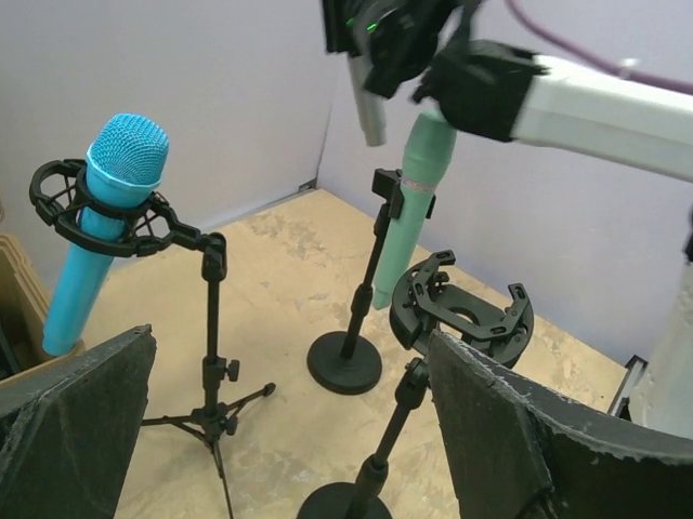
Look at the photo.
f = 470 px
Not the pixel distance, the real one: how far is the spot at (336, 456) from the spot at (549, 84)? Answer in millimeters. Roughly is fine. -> ~461 millimeters
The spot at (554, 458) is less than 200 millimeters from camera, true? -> Yes
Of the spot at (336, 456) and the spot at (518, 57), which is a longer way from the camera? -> The spot at (336, 456)
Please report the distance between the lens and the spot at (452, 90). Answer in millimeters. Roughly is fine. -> ~333 millimeters
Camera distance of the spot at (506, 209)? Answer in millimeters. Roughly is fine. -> ~858 millimeters
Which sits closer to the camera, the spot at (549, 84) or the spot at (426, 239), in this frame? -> The spot at (549, 84)
